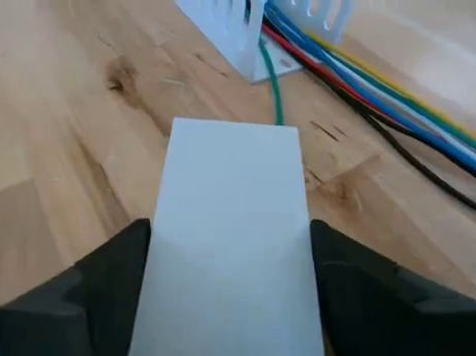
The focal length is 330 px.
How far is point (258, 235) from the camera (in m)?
0.09
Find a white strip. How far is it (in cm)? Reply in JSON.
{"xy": [229, 305], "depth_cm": 8.3}
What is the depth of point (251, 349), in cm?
7.9
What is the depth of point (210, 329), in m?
0.08
